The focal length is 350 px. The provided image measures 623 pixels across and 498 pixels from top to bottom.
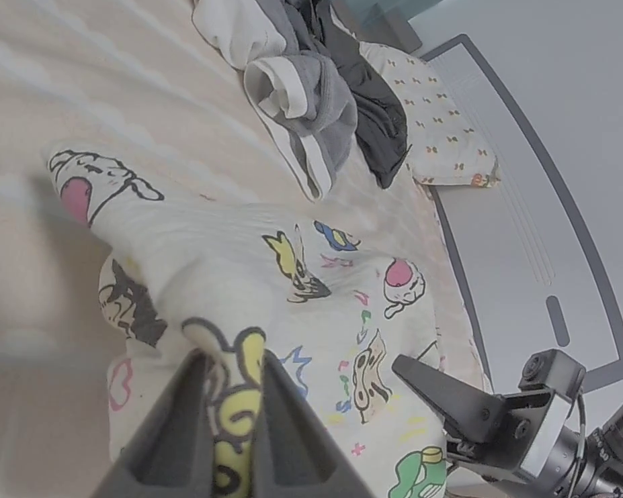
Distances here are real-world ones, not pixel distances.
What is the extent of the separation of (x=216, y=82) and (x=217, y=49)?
6.8cm

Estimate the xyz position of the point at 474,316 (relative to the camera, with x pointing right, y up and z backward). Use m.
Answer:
(0.530, -0.230, -1.139)

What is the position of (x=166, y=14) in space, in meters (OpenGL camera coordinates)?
(-0.144, 0.242, -0.284)

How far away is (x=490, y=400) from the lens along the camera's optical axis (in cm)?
20.5

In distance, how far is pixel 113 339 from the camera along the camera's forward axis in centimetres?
16.1

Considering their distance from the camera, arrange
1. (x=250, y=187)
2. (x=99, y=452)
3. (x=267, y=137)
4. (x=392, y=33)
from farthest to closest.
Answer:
(x=392, y=33)
(x=267, y=137)
(x=250, y=187)
(x=99, y=452)

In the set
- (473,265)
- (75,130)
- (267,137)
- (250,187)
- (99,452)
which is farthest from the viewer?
(473,265)

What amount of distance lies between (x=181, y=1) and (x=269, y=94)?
156 mm

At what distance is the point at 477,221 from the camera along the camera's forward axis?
1.213 m

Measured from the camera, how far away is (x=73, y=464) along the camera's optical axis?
0.416ft

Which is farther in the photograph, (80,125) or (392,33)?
(392,33)

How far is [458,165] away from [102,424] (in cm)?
120.8

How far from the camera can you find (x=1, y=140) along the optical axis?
0.128m

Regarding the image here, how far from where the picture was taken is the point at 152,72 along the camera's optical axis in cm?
24.5

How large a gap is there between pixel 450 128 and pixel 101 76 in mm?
1231

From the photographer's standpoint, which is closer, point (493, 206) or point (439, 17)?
point (493, 206)

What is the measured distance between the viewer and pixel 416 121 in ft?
3.692

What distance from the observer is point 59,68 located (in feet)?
0.544

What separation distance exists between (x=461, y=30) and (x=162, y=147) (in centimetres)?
174.9

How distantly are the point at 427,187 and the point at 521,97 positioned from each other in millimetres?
537

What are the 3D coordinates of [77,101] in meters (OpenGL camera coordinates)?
(-0.148, 0.091, -0.175)

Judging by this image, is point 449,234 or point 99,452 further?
point 449,234

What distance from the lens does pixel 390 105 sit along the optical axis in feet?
2.355
